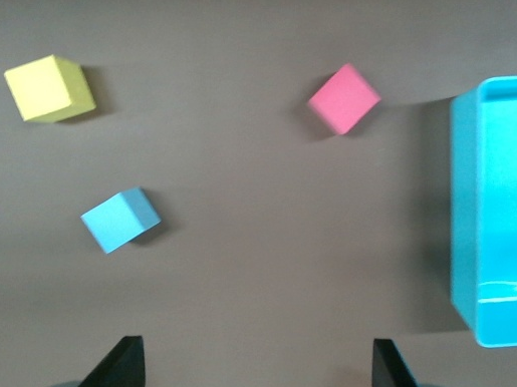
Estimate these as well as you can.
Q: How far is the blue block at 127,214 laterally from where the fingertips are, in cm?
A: Just about 18 cm to the left.
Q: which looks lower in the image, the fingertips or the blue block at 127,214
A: In the image, the fingertips appear lower than the blue block at 127,214.
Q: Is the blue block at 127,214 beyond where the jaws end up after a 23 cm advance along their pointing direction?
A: yes
